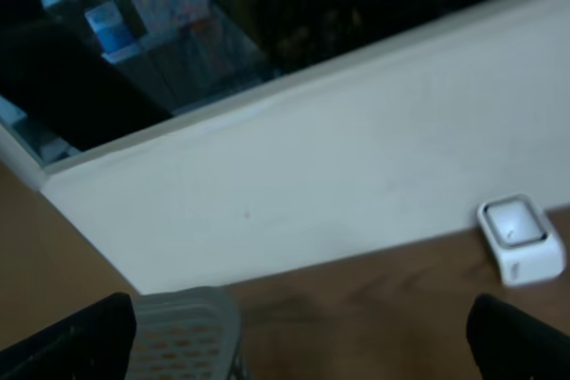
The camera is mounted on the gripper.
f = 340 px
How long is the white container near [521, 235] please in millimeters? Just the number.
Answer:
137
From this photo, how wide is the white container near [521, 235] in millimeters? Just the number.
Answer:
98
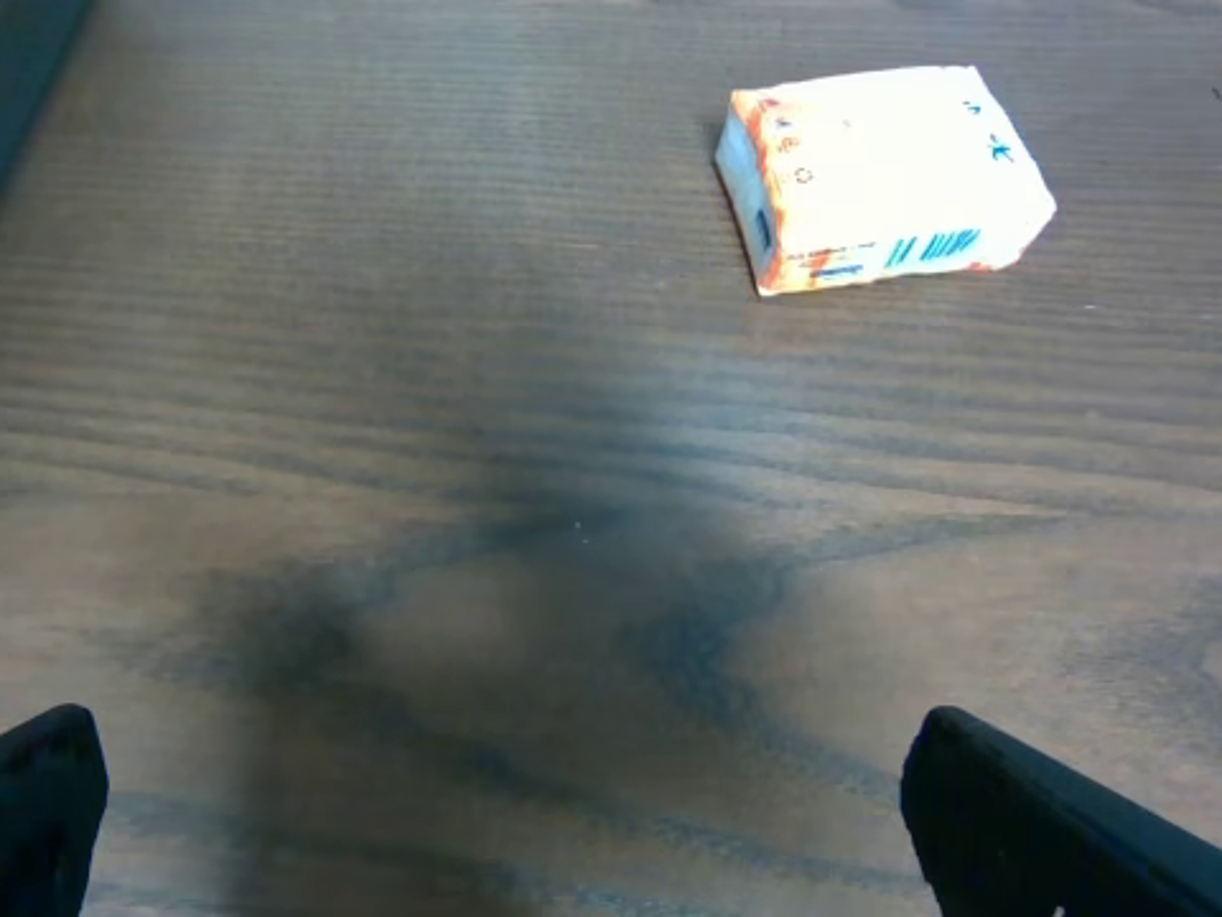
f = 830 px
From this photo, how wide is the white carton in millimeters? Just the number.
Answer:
75
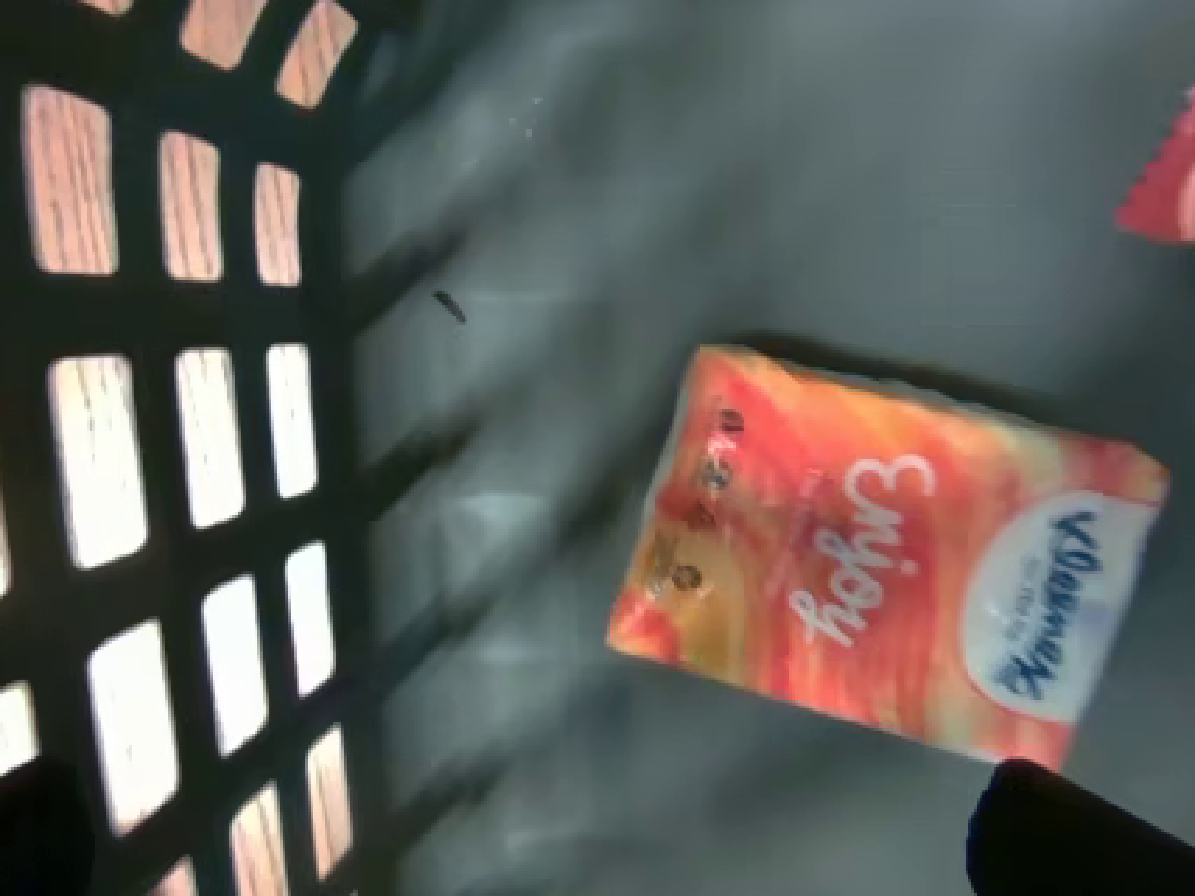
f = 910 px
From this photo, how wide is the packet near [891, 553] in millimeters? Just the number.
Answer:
72
